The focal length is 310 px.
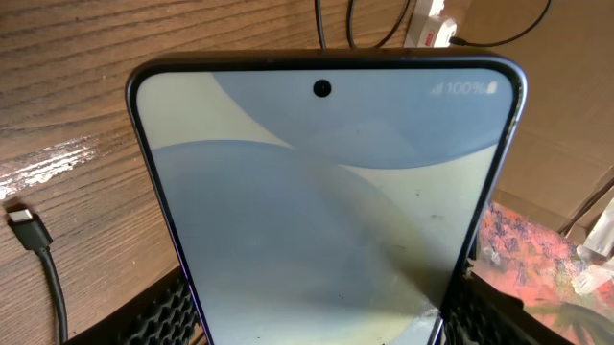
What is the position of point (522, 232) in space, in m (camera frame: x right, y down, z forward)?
(0.586, 0.162, 0.844)

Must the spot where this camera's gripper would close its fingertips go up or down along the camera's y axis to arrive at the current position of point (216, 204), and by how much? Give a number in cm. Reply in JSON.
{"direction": "up", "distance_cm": 2.7}

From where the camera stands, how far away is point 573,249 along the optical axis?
77.8 centimetres

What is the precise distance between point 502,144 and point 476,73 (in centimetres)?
1.6

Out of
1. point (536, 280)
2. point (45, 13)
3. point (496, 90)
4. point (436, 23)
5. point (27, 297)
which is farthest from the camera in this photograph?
point (536, 280)

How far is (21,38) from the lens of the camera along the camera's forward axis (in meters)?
0.128

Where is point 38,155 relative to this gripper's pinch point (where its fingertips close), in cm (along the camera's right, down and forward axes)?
(-13.3, -4.2, 5.8)

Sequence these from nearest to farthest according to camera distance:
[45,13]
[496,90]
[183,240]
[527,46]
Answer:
[496,90] → [183,240] → [45,13] → [527,46]

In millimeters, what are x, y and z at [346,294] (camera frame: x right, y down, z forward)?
(10, 32, 82)

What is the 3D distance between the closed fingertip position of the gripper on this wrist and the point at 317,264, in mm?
21

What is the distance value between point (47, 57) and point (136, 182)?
0.299ft

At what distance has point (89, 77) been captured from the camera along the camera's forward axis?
155 millimetres

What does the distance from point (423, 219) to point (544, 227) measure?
3.127 ft

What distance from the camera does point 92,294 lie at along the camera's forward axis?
0.728ft

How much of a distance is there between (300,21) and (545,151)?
743 mm

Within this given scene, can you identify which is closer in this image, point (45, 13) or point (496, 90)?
point (496, 90)

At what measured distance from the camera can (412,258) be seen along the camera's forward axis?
0.247ft

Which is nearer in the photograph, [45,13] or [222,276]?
[222,276]

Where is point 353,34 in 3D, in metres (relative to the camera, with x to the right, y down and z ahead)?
(0.051, -0.154, 0.345)

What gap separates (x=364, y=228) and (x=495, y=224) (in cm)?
97.2

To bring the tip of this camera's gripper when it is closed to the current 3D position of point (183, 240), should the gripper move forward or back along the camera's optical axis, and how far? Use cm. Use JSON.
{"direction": "back", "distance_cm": 2.0}

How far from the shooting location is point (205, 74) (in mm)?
56

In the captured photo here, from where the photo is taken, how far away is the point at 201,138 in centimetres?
6.2

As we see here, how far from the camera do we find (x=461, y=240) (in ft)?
0.236

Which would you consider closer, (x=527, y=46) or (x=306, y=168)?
(x=306, y=168)

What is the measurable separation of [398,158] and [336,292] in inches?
1.62

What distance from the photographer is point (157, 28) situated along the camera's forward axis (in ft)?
0.558
